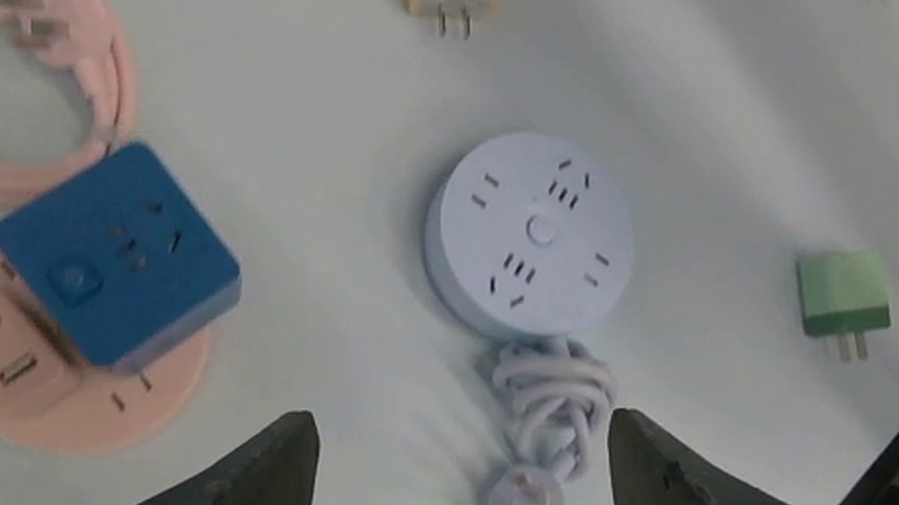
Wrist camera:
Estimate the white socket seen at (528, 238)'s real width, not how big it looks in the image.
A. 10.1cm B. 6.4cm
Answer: A
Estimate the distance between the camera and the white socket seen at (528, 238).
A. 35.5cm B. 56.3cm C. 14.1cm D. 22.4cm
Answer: A
